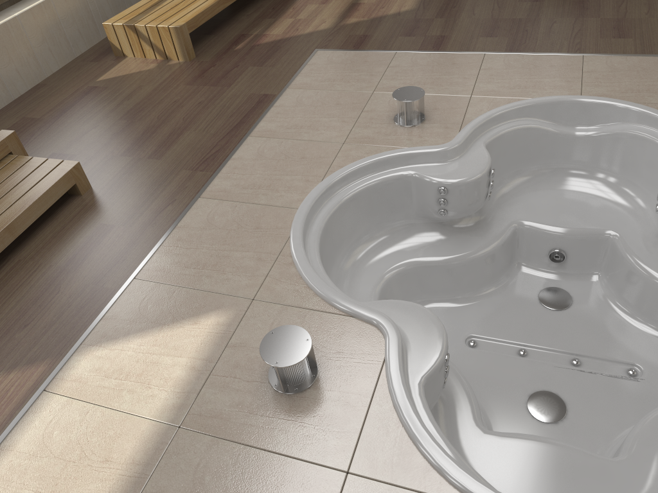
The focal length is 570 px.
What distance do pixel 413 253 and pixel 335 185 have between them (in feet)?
1.62

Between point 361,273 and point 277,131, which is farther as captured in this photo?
point 277,131

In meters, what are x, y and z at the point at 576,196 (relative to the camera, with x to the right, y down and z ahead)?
(1.19, -0.24, 2.74)

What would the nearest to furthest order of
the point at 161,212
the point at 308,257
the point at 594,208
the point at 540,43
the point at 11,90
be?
the point at 308,257, the point at 161,212, the point at 594,208, the point at 540,43, the point at 11,90

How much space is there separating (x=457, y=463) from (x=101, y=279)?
1424mm

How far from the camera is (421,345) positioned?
1767 mm

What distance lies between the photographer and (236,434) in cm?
156

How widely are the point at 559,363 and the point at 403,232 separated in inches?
34.1

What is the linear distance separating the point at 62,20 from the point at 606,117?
335 cm

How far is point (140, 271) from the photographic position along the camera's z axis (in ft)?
6.98

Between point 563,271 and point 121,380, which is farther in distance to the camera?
point 563,271

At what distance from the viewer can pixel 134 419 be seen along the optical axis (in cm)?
164

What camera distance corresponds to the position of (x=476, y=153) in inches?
98.8

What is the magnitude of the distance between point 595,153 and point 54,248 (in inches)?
96.1

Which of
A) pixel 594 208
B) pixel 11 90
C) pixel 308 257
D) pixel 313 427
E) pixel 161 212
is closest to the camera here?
pixel 313 427

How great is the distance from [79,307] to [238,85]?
66.6 inches

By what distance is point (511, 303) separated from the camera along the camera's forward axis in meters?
2.61

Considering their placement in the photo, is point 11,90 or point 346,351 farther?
point 11,90

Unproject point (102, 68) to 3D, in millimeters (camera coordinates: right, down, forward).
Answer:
(-1465, -1153, 3684)

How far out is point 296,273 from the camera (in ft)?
6.60

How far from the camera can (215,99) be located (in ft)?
10.3

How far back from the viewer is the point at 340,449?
1489mm

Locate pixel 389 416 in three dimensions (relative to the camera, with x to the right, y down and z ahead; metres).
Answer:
(0.16, 0.46, 1.54)
